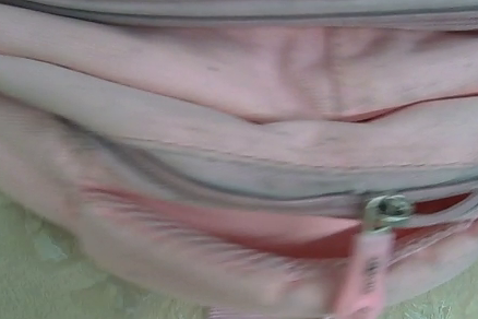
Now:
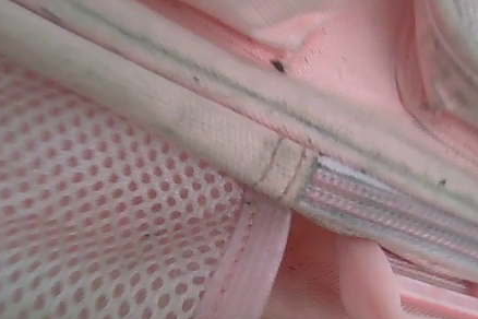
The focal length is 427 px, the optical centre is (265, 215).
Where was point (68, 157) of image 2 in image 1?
out of view
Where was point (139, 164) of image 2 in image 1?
out of view
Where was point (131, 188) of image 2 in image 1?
out of view
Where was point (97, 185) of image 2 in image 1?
out of view
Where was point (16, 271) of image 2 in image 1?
out of view
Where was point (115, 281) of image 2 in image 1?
out of view
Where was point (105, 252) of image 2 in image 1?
out of view
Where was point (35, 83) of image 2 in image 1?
out of view
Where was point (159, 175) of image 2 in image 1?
out of view
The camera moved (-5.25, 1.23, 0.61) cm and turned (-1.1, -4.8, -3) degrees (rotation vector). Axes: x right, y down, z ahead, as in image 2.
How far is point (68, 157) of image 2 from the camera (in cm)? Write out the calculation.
Same point in image 1: out of view, so can't triangulate
Depth ~ 7.6 cm
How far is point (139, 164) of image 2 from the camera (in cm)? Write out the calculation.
Same point in image 1: out of view, so can't triangulate
Depth ~ 7.8 cm
